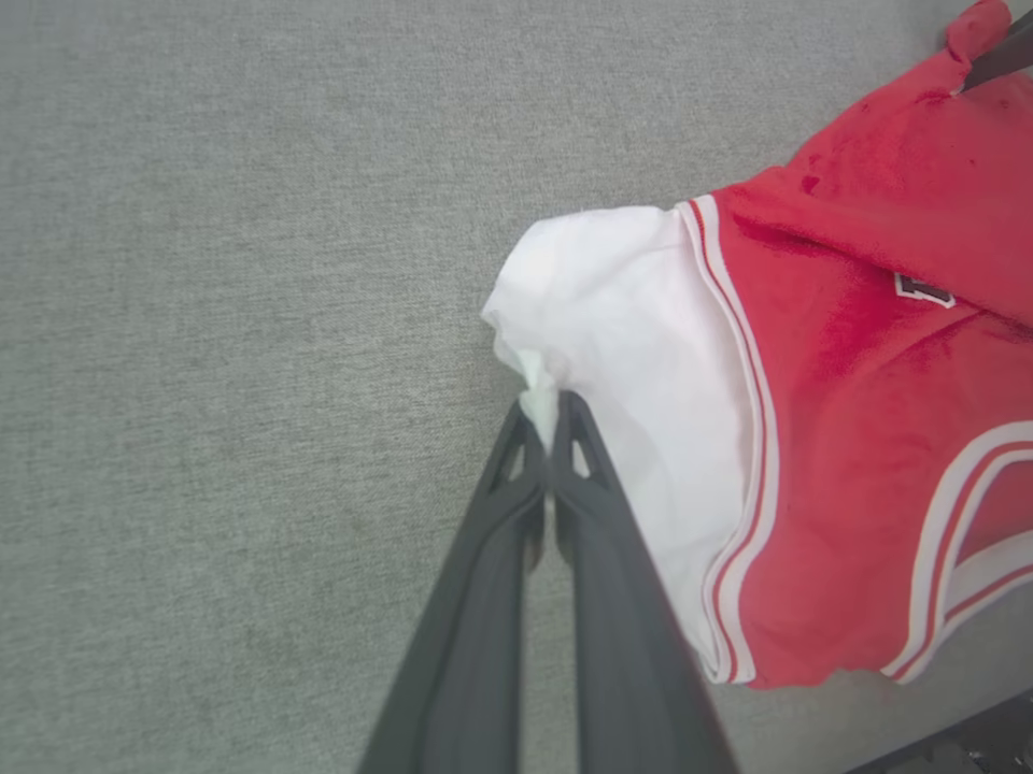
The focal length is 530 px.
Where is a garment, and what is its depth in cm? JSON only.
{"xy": [823, 334], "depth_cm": 20.5}
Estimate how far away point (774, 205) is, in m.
0.202
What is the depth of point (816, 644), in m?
0.177
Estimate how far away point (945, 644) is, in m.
0.195
